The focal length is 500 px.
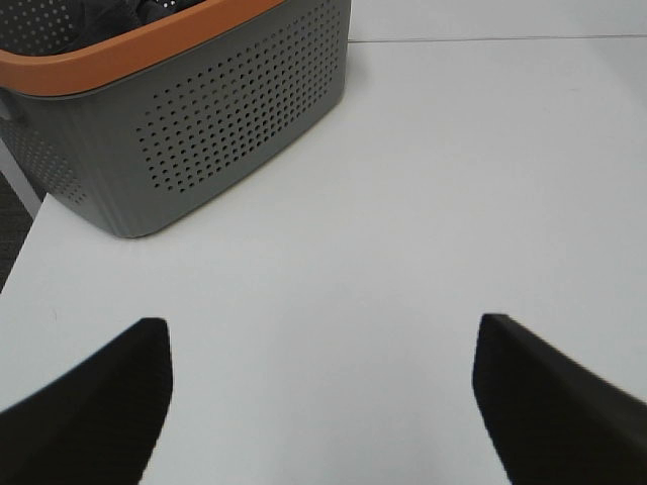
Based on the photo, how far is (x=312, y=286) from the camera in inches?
17.03

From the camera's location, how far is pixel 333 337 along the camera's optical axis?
1.310 ft

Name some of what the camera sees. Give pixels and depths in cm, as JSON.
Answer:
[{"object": "basket", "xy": [222, 111], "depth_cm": 43.9}]

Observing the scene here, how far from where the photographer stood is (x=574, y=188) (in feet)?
1.673

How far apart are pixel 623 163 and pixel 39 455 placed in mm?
596

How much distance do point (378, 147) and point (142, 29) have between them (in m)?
0.288

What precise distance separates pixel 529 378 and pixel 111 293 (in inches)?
15.79

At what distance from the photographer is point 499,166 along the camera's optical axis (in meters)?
0.533

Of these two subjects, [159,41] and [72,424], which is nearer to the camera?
[72,424]

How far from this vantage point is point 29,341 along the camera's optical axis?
0.400 m

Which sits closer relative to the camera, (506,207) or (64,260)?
(64,260)

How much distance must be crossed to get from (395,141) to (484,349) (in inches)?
18.31

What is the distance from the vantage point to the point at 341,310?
41.6 centimetres

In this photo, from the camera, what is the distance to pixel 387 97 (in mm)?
618

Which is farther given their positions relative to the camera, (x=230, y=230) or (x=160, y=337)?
(x=230, y=230)

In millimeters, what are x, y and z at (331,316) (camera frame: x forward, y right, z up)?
(412, 8, -80)

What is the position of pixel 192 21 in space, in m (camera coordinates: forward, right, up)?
(0.358, -0.092, 0.142)

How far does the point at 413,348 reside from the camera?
393mm
